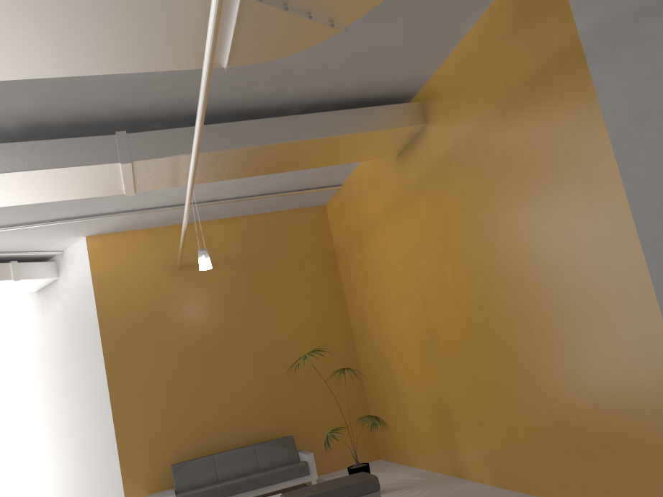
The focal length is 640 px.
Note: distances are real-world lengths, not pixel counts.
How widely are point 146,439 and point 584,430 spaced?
6831 millimetres

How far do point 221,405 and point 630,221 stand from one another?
7.41m

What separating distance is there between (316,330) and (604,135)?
7.00 m

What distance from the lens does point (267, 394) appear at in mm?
10438

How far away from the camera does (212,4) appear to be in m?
3.67

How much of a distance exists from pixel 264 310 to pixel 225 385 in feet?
4.55

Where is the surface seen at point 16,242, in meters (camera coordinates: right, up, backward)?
(-4.79, 0.09, -9.83)

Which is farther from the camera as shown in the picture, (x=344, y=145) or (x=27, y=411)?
(x=27, y=411)

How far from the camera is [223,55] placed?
16.1 ft

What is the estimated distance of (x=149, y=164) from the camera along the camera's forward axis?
652 centimetres

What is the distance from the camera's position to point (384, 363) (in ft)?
32.1

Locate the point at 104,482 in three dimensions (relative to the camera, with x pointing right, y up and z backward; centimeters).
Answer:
(-353, -365, -997)

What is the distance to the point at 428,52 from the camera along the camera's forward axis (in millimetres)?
6432

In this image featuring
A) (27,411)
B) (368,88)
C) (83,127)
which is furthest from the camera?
(27,411)

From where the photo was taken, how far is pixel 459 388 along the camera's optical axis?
7470 mm

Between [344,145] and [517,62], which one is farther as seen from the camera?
[344,145]

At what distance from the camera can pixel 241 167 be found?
724 cm

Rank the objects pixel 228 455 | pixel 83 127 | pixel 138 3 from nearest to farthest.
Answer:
pixel 138 3, pixel 83 127, pixel 228 455

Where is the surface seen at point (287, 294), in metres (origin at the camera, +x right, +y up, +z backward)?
(-0.74, -0.79, -10.91)

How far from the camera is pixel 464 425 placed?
7.49m

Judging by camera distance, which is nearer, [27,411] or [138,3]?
[138,3]

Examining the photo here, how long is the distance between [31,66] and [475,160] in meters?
4.02

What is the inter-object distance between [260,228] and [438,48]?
5452 millimetres
